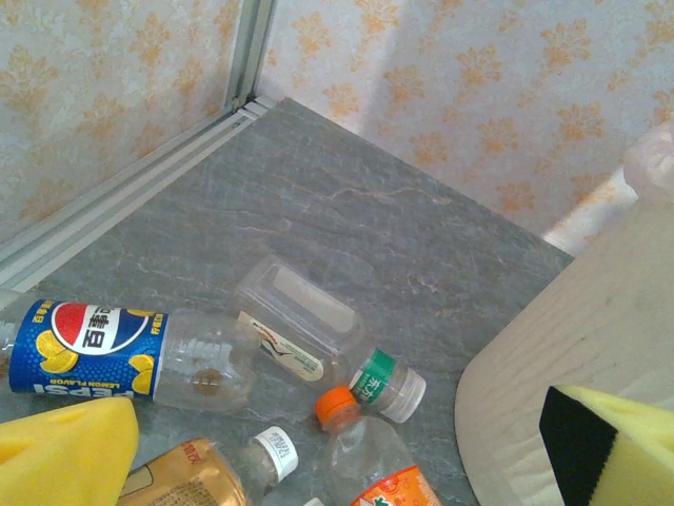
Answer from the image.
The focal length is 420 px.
1. How far must I push the gripper forward so the fingertips line up with the orange-capped bottle at pixel column 373, row 469 (centimeters)? Answer in JSON.
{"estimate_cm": 10.7}
2. How far left/right must the TCP travel to sit in line with the orange-capped bottle at pixel column 373, row 469 (centimeters)? Answer in JSON. Use signs: + is left.
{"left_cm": -2.3}
3. Please estimate the fingertips' distance from the Pepsi bottle at pixel column 185, row 357. In centimeters, please. Answer in JSON.
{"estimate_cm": 19.2}
4. What vertical offset, in the gripper frame, lies between the orange-capped bottle at pixel column 373, row 469 and the gripper's approach axis (centimeters)? Answer in JSON. Positive means down.
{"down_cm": 16.4}
5. Along the approach axis only, how far from the fingertips to the orange cap (centimeters)? Answer in JSON.
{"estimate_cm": 15.6}
